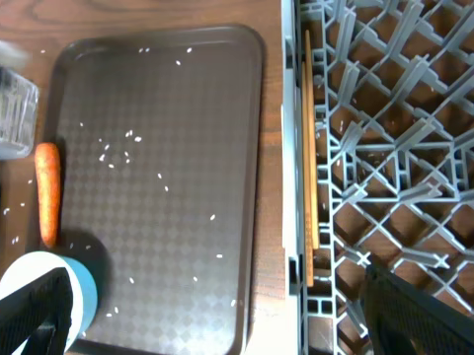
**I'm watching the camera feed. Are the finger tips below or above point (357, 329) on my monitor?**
above

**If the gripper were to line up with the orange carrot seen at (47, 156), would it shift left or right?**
left

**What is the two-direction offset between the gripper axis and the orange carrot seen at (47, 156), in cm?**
left 22.5; down 7.7

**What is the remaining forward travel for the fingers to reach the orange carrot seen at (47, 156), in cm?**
31.5

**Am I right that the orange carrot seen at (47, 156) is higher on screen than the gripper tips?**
yes

